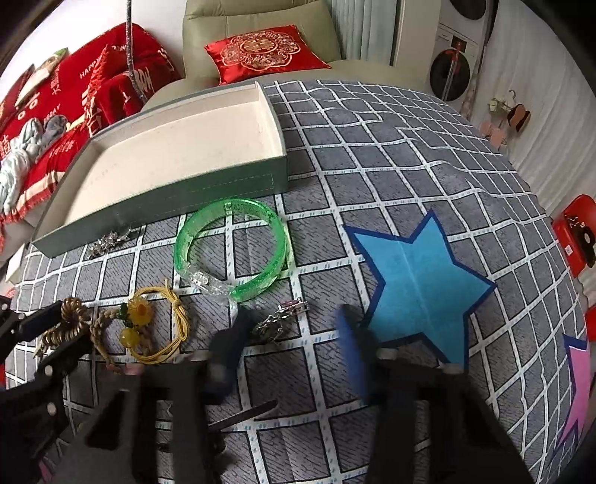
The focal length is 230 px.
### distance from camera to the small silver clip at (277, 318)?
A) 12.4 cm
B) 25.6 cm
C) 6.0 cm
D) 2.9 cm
A

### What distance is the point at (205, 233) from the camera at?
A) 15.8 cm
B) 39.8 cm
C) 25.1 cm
A

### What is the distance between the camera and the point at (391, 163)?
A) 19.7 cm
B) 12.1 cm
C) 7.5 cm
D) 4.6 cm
A

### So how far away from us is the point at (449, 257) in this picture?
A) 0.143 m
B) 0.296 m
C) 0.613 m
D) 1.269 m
A

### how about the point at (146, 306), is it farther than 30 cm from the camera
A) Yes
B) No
B

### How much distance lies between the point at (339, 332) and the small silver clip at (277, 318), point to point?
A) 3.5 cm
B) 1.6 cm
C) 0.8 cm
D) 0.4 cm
A

